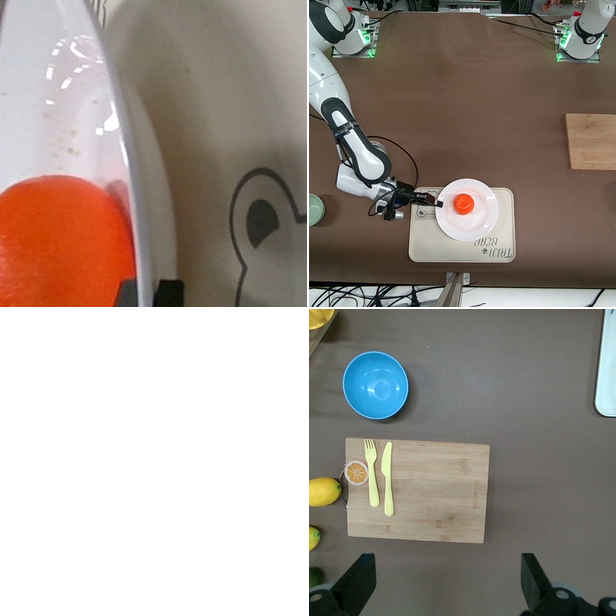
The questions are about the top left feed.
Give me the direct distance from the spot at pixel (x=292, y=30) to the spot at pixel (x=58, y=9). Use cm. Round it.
~13 cm
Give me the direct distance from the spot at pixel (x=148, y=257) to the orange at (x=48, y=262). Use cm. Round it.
~7 cm
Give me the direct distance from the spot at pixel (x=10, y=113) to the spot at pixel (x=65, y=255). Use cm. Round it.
~14 cm
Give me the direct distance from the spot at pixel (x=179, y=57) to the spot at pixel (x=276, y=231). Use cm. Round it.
~9 cm
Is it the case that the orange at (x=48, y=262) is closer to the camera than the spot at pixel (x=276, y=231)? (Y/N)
N
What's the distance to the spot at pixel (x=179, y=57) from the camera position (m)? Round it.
~0.22 m
